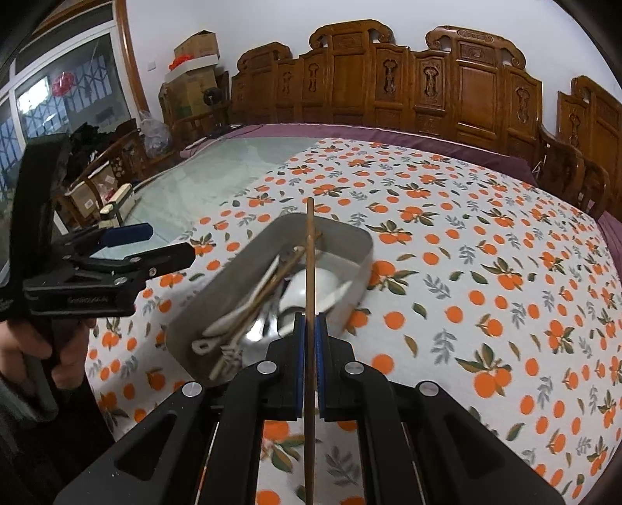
<question>So how far away from us is the point at (222, 161) in this picture? Measure in centimeters.</question>
<answer>67.4 cm</answer>
<question>What's the depth of the point at (425, 366) in this frame? Measure in centimeters.</question>
<answer>18.4 cm</answer>
<question>Please report the distance between the lens and the point at (320, 82). Measure in centimeters.</question>
<answer>114.8 cm</answer>
<question>The point at (357, 71) is how far from the camera? Measure in centimeters.</question>
<answer>99.6 cm</answer>
<question>Identify whichever of the point at (323, 377) and the point at (230, 108) lies farther from the camera.</question>
<answer>the point at (230, 108)</answer>
<question>How far is the point at (323, 340) from me, looking through this camera? Measure in centimeters.</question>
<answer>9.8 cm</answer>
